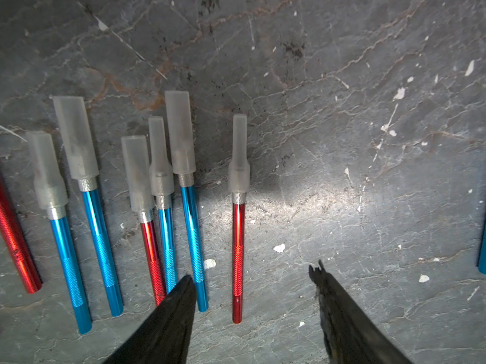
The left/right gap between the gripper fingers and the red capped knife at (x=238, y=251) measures 1.2 centimeters to the left.
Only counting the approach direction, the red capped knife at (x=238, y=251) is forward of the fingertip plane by 3.4 centimeters.
